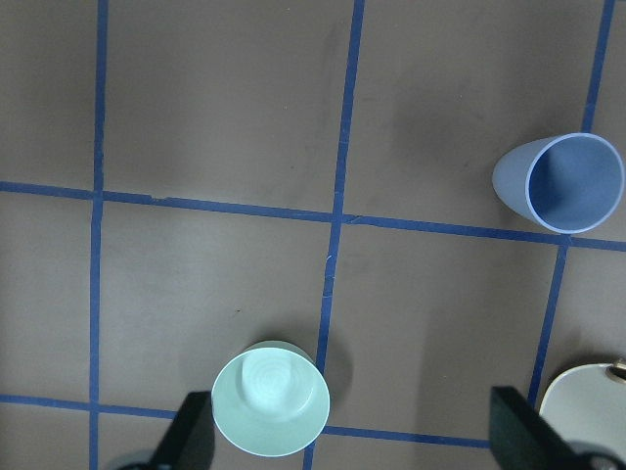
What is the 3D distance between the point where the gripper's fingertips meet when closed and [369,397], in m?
0.364

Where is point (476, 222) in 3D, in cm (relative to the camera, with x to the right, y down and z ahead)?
(16.2, -0.9, 46.5)

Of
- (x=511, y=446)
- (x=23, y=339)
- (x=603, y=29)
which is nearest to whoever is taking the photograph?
(x=511, y=446)

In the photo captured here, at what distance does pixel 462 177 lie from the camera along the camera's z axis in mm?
456

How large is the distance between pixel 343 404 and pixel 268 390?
0.085m

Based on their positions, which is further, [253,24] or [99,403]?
[99,403]

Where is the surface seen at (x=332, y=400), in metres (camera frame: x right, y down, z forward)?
(0.015, 0.187, 0.501)

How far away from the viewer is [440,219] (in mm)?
464

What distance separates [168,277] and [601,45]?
0.489 metres

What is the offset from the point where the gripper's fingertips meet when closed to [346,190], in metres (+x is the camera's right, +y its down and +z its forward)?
(0.017, -0.102, 0.299)

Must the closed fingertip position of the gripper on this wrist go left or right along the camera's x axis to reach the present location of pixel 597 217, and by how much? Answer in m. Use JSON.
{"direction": "right", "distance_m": 0.216}

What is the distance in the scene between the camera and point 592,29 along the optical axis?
1.412 ft

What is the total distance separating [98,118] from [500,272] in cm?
43.8

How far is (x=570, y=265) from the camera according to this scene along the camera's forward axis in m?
0.472

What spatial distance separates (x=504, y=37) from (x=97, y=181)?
1.396 ft

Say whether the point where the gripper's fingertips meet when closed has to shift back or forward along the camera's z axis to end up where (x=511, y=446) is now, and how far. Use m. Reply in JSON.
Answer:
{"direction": "back", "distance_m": 0.029}

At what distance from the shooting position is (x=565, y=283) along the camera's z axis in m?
0.476

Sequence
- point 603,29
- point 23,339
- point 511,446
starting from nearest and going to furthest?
point 511,446 < point 603,29 < point 23,339

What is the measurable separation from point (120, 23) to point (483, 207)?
1.310ft

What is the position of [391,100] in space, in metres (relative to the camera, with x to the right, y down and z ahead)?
(0.071, -0.129, 0.443)

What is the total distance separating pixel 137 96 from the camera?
0.443 m

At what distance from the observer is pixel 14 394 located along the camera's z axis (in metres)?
0.501

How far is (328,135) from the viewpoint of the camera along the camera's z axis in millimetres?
449

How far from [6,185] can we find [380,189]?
0.381 metres

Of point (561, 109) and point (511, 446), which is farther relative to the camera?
point (561, 109)

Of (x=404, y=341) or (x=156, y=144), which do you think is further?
(x=404, y=341)

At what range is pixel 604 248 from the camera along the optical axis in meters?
0.469
